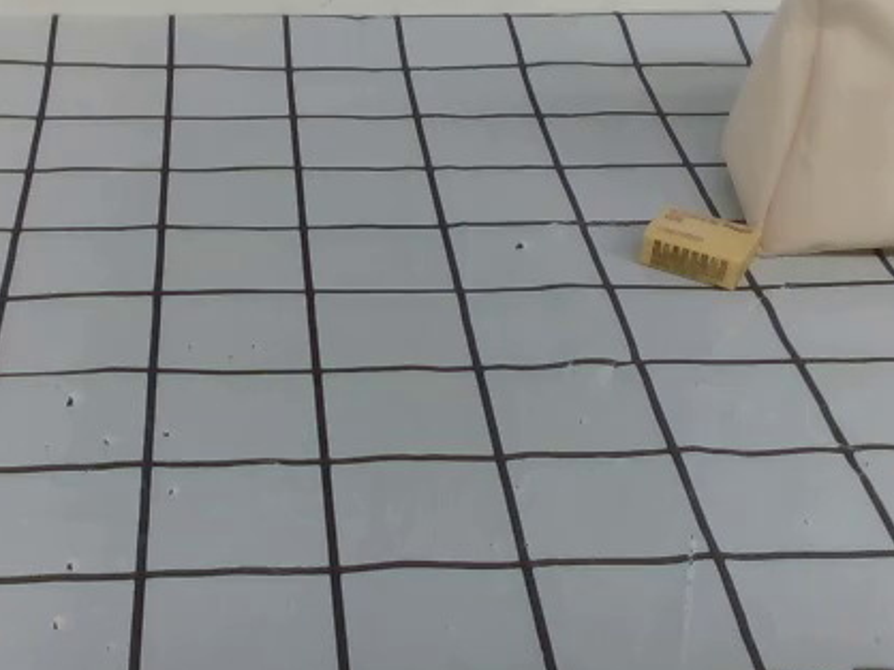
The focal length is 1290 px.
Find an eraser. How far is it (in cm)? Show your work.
Pixel: (700, 251)
Endpoints: (645, 237), (752, 260)
Size in the image = √((752 − 645)² + (260 − 237)²) = 109 px
True size ≈ 3.6 cm
Distance from the camera = focal length × true size / size in the image = 1290 × 3.6 / 109 = 42.6 cm
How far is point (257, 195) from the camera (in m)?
0.47
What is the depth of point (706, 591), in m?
0.33
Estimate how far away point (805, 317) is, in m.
0.42
